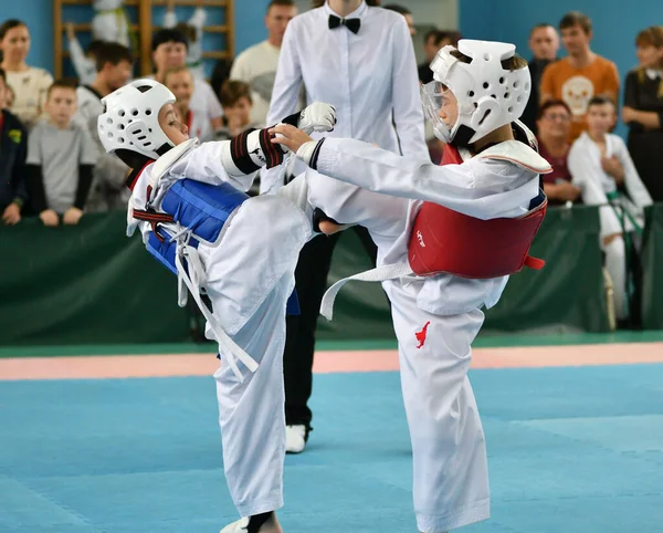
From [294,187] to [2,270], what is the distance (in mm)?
8653

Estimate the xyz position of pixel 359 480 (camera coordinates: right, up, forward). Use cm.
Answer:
(12, -89, 804)

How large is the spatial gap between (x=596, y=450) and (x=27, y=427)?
3.01m

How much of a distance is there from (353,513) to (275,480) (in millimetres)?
959

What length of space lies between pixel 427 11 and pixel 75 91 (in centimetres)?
1249

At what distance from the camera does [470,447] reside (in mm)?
6010

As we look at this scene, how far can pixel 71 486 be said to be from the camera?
7937 mm

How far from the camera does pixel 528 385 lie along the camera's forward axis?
476 inches

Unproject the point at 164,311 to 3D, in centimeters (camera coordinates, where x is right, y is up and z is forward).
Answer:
(-131, -35, 1503)

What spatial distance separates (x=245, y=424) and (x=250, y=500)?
25 cm

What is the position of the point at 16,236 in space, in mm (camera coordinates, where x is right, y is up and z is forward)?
(-2381, 229, 14520)

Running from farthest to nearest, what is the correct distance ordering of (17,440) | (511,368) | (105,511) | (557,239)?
(557,239), (511,368), (17,440), (105,511)

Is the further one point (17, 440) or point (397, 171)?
point (17, 440)

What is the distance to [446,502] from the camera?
5929mm

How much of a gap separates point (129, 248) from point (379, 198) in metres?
9.13

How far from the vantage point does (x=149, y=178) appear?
244 inches

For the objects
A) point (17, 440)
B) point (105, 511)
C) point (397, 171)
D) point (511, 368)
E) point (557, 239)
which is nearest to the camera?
point (397, 171)

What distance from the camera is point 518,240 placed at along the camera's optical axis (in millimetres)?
5847

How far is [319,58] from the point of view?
9.17 metres

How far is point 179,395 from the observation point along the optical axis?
37.6ft

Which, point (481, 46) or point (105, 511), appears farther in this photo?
point (105, 511)

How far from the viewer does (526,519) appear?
22.9 ft

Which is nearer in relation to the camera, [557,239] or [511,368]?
[511,368]
